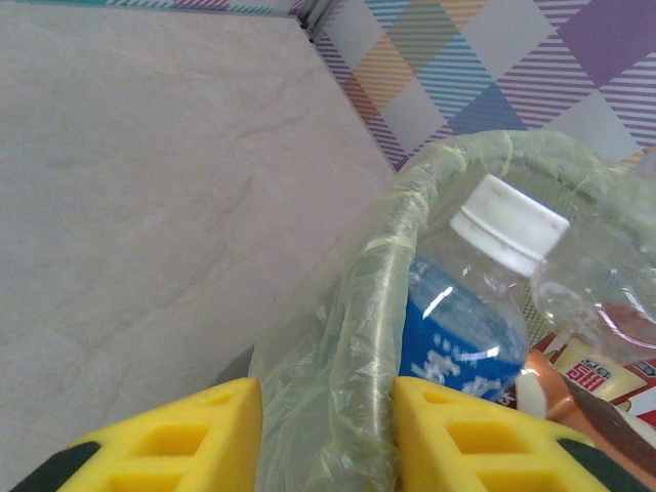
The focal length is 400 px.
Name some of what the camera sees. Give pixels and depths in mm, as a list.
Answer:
- blue label [466, 328]: 124 mm

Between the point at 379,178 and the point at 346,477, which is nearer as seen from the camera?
the point at 346,477

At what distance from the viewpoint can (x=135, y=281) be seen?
345 mm

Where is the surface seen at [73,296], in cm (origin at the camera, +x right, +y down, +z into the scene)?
(-19.6, 3.9, 31.4)

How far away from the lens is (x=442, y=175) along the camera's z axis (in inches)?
5.31

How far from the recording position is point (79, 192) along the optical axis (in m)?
0.350

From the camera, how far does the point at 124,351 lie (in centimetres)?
31.8

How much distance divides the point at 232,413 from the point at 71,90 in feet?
1.404

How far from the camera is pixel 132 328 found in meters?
0.328

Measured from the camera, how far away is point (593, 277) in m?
0.187

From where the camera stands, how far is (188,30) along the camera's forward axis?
1.652 feet

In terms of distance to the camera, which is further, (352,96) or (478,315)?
(352,96)

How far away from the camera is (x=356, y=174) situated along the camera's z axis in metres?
0.564

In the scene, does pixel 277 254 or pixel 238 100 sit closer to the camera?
pixel 277 254

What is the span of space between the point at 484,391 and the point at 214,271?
0.307 metres

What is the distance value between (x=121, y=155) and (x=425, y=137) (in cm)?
45.1

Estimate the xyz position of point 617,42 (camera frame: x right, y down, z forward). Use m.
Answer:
(0.334, -0.231, 0.450)

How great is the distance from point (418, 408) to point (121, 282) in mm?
324
